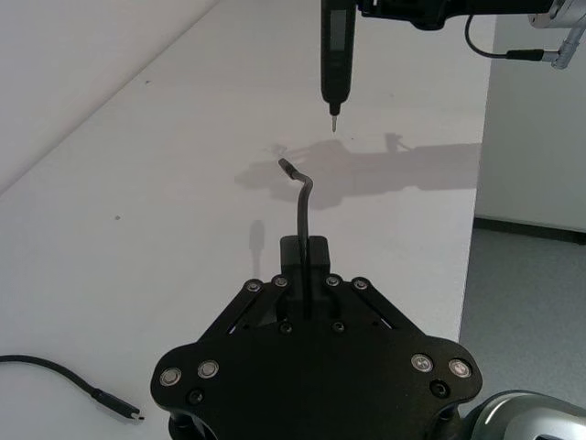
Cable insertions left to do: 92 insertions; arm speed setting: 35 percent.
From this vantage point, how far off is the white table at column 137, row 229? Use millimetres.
355 millimetres.
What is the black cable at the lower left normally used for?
It is normally used to carry power or data between devices.
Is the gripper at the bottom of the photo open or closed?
The gripper is closed, with a thin black bent piece sticking out from between its jaws.
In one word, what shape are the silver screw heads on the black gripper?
Round
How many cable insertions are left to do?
There are 92 insertions left to do.
